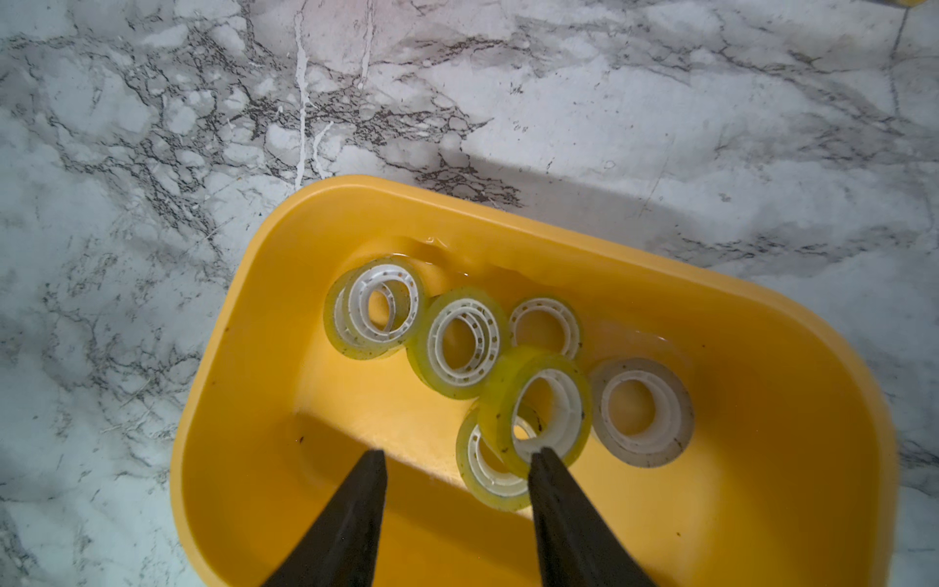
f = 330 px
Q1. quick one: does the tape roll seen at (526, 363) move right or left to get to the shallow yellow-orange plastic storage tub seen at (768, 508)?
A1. right

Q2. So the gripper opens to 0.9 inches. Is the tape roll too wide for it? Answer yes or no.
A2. yes

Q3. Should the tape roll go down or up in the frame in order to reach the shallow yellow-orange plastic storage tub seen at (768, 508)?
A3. down

